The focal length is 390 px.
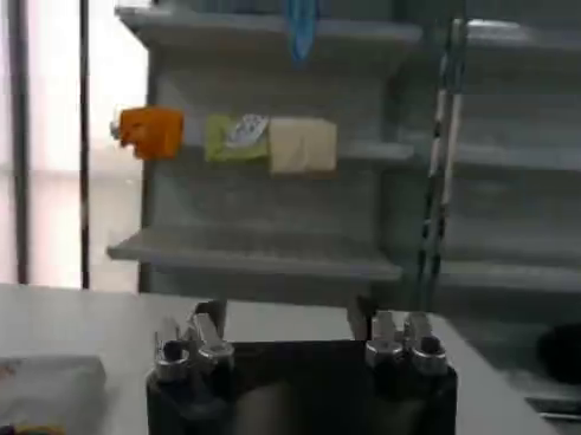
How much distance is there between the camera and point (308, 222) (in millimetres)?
1163

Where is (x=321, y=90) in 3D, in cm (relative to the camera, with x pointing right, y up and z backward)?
(8.3, 34.8, -108.5)

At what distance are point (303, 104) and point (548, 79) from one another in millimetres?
653

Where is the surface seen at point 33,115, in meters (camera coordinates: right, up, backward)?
(-0.841, 0.335, -1.255)

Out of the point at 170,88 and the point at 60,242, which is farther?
the point at 60,242

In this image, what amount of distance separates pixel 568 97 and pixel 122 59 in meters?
1.21

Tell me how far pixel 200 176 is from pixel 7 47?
771 mm

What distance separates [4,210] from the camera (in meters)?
1.30

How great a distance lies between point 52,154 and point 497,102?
53.16 inches

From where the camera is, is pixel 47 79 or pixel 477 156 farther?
pixel 47 79

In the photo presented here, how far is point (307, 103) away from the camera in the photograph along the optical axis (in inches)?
42.49

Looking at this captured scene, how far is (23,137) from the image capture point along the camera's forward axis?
1263 mm

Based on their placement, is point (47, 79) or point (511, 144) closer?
point (511, 144)

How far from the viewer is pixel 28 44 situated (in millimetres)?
1227

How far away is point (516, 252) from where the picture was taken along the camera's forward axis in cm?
111.5

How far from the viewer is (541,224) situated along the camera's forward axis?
44.67 inches

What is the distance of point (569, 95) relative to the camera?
1.06 m

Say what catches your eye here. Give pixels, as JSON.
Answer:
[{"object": "white table", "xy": [50, 325]}]
